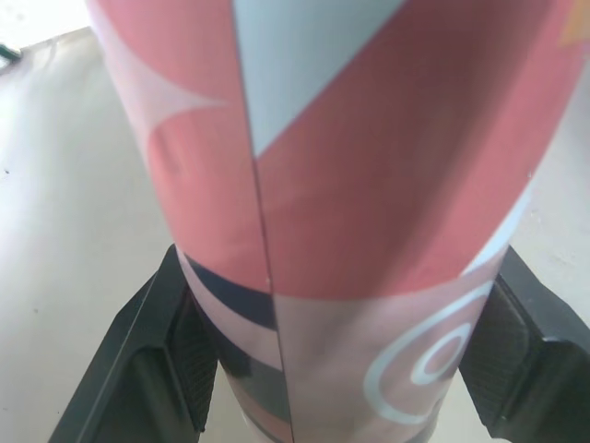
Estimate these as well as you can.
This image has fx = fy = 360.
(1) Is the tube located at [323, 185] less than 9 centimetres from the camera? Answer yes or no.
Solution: yes
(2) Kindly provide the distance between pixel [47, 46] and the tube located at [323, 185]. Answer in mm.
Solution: about 221 millimetres
